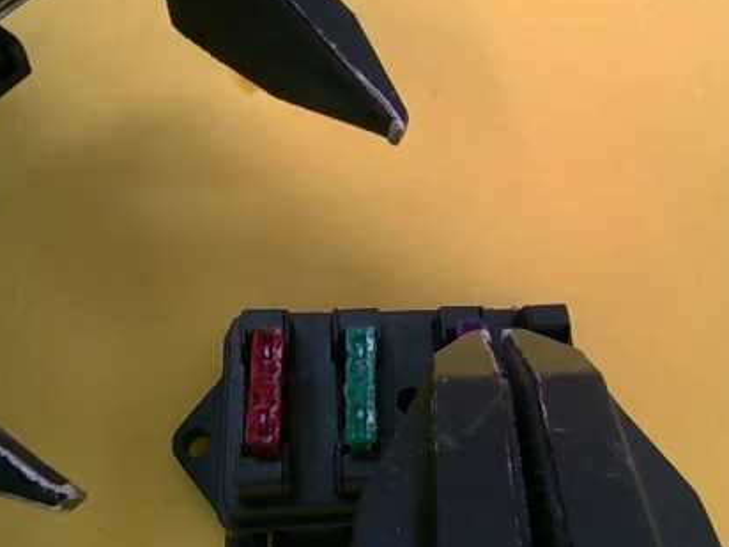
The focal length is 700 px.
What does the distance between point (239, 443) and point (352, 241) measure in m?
0.056

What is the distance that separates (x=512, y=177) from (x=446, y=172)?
0.65 inches

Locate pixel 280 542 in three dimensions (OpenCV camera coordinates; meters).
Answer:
(-0.015, 0.049, 0.129)

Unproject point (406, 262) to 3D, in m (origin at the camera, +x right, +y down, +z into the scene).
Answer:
(0.010, -0.003, 0.160)

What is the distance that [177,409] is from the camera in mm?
143

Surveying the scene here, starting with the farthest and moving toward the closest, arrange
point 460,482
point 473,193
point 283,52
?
point 473,193
point 283,52
point 460,482

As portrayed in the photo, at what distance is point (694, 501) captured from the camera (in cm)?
6.3

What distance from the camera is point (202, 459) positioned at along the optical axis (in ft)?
0.446

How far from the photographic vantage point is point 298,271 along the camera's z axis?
15.7cm

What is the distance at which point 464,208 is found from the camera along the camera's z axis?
16.7 centimetres

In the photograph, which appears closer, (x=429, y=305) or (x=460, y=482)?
(x=460, y=482)

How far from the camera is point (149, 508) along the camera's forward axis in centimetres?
13.4

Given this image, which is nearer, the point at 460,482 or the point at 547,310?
the point at 460,482

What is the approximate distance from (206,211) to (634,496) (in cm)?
12.1

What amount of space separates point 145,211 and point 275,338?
0.050m

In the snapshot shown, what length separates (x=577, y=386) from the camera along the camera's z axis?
0.074 m

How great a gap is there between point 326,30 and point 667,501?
0.095 m

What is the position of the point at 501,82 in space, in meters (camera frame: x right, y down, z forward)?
(0.037, -0.051, 0.185)

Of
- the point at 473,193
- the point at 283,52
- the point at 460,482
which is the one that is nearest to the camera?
the point at 460,482

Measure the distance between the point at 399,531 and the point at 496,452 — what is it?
12 mm

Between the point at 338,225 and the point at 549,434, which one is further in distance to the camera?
the point at 338,225

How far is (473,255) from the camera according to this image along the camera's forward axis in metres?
0.162

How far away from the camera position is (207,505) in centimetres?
13.5
